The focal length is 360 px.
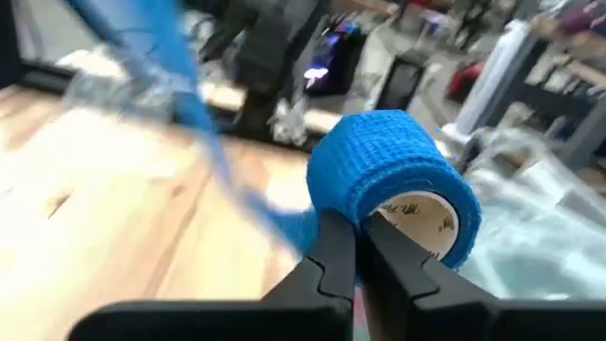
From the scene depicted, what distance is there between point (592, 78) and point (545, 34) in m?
1.667

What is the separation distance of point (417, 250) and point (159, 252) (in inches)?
13.82

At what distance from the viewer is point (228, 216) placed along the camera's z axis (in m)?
0.445

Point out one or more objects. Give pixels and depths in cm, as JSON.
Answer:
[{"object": "blue bandage", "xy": [393, 183], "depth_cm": 10.2}]

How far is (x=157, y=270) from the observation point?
0.357 meters

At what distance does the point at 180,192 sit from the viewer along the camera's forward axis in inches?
18.02

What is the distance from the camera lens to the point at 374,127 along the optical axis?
4.79 inches

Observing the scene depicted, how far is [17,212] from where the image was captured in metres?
0.370

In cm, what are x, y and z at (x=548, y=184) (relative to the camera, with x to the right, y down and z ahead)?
(25.6, 1.5, 35.9)

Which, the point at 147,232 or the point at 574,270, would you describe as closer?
the point at 574,270

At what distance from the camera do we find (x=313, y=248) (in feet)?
0.255

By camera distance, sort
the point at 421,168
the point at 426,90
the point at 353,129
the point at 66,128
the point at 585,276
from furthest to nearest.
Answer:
the point at 426,90, the point at 66,128, the point at 585,276, the point at 353,129, the point at 421,168

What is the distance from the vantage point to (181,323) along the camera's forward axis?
0.034 meters

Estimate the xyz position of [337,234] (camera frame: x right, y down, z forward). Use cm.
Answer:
(0.8, 1.5, 8.5)

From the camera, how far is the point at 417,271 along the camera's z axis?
0.067 m

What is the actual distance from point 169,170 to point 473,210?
44.2cm

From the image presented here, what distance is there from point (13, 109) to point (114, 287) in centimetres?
34.5

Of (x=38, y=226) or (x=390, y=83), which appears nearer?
(x=38, y=226)
